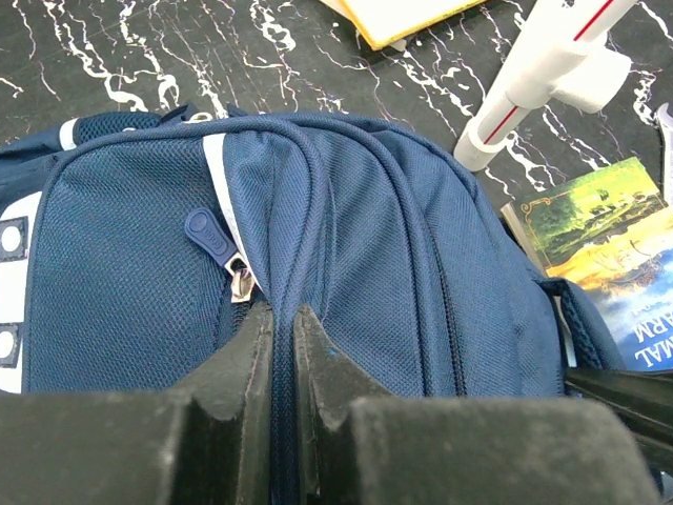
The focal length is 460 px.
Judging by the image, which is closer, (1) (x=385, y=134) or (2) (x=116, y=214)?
(2) (x=116, y=214)

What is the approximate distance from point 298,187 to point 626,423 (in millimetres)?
148

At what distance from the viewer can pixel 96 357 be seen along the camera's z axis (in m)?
0.15

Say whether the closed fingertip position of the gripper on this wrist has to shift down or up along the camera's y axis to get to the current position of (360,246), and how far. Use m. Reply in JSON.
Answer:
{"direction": "up", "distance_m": 0.021}

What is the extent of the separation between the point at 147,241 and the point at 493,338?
0.419ft

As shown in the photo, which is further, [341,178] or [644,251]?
[644,251]

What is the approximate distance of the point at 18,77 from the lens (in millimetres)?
417

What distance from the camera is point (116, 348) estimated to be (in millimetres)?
149

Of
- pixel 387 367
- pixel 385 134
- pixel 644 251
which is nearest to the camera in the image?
pixel 387 367

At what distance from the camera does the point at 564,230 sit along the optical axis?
413 millimetres

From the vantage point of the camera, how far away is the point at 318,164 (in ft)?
0.51

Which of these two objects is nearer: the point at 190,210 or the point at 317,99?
the point at 190,210

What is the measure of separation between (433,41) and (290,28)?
0.503ft

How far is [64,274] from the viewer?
6.03 inches

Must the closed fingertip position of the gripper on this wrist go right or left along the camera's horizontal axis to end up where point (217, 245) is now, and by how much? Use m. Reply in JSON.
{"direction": "left", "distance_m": 0.024}

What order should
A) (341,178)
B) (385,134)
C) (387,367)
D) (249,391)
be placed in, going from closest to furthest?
(249,391) → (387,367) → (341,178) → (385,134)

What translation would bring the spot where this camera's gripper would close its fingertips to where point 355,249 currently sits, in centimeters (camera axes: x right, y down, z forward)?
(2.4, -2.0, 0.9)

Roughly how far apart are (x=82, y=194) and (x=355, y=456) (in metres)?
0.16

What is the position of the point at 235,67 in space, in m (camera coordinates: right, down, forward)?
(-0.104, -0.187, 0.454)

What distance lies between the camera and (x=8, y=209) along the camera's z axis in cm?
16.8

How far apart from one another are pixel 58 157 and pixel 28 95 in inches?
13.16

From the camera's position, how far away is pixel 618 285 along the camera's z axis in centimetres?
40.5

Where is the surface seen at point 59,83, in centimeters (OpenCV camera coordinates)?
(-27.3, -16.7, 42.1)

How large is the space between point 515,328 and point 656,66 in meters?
0.50

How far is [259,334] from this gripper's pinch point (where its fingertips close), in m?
0.04

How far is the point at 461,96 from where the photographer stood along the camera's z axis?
0.48 meters

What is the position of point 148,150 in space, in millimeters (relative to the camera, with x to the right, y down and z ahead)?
(-69, -37, 161)
